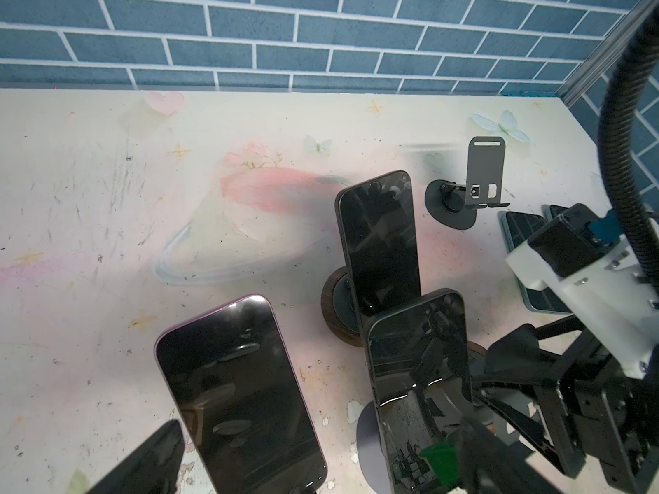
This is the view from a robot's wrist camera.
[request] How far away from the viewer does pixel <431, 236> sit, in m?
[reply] 0.402 m
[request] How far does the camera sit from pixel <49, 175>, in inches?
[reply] 12.9 in
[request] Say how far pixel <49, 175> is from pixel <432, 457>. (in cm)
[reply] 48.2 cm
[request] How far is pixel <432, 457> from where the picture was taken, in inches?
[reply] 7.1 in
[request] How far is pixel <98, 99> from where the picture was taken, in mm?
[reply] 393 mm
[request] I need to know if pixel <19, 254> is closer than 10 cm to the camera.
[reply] no
